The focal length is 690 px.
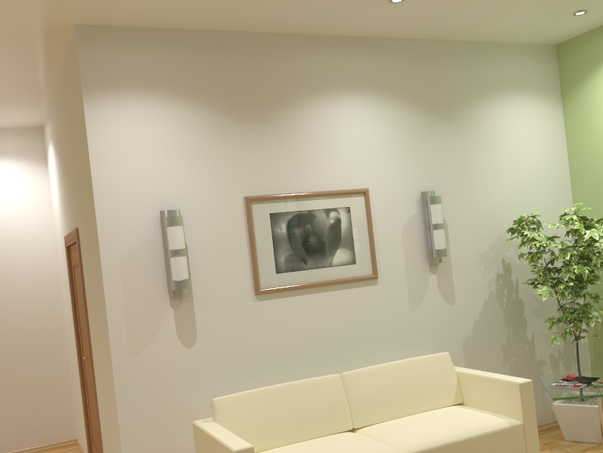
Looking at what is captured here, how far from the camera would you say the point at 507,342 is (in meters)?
5.73

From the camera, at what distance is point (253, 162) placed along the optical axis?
495 centimetres

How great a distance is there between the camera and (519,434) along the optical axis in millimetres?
4413

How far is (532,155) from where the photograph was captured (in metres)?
5.99

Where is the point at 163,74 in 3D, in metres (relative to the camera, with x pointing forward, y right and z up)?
(4.74, -0.93, 1.02)

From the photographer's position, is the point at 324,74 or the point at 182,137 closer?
the point at 182,137

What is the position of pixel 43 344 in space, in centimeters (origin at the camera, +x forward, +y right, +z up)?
(729, -268, -123)

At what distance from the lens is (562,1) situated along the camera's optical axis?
5.00 metres

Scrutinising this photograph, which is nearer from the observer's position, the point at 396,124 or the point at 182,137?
the point at 182,137

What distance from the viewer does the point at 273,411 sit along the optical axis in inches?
176

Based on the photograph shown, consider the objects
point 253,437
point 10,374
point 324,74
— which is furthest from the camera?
point 10,374

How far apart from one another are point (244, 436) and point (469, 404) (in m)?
1.70

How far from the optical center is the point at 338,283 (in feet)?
16.8

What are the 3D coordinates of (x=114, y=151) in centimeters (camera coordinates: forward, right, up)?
(458, -121, 48)

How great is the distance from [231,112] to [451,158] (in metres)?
1.88

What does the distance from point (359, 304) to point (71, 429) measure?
388cm

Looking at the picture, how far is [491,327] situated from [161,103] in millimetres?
3173

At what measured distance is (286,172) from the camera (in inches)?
199

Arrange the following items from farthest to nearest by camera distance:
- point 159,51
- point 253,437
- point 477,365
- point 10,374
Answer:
1. point 10,374
2. point 477,365
3. point 159,51
4. point 253,437

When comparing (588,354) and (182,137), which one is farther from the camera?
(588,354)

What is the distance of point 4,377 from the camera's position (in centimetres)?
712

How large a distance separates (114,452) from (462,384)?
99.2 inches

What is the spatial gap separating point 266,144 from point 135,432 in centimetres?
215
